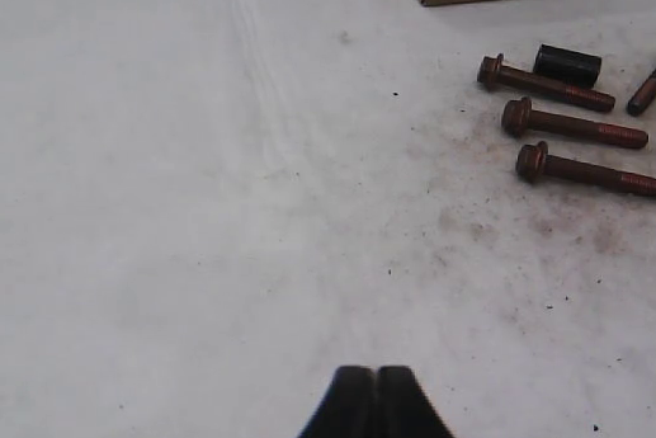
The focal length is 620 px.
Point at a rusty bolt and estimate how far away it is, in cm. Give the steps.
Location: (519, 117)
Endpoints: (503, 115), (639, 129)
Apparent size = sqrt((639 - 503)**2 + (129 - 115)**2) = 137 px
Real size ~ 7.1 cm
Depth = focal length * real size / apparent size = 620 * 7.1 / 137 = 32.1 cm
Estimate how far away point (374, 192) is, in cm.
28.0
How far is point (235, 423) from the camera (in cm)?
20.4
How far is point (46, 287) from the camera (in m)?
0.229
